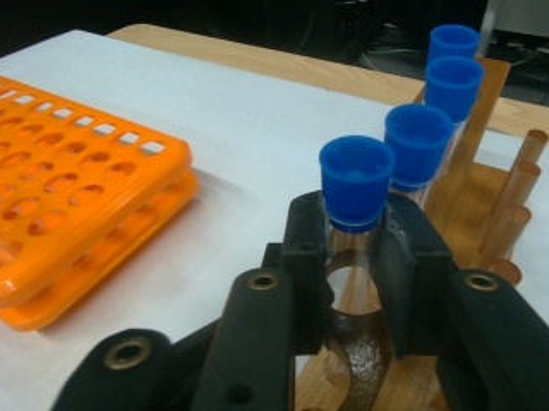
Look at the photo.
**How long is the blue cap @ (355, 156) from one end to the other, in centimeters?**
approx. 2.1 cm

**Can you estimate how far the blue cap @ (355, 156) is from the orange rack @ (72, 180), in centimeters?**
approx. 19.5 cm

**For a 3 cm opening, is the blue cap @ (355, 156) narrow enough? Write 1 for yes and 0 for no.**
1

